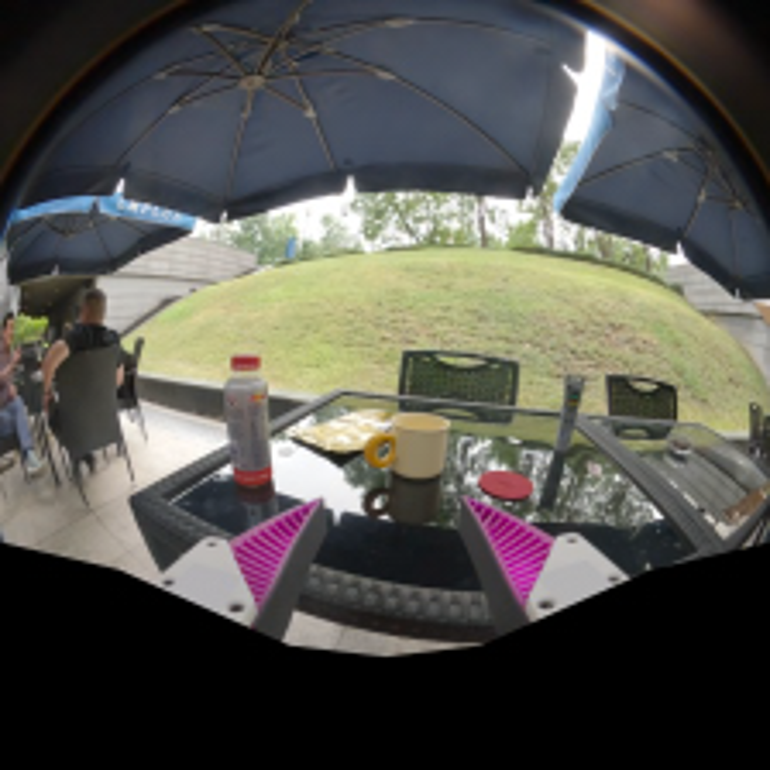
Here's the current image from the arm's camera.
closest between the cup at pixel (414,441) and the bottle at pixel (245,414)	bottle
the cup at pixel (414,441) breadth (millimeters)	112
